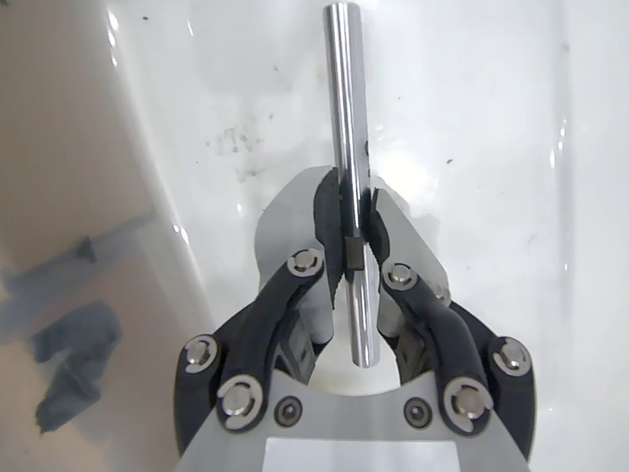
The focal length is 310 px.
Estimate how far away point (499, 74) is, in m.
0.119
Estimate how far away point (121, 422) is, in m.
0.096
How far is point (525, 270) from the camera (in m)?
0.141
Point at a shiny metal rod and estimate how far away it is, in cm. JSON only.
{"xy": [344, 111], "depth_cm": 11.0}
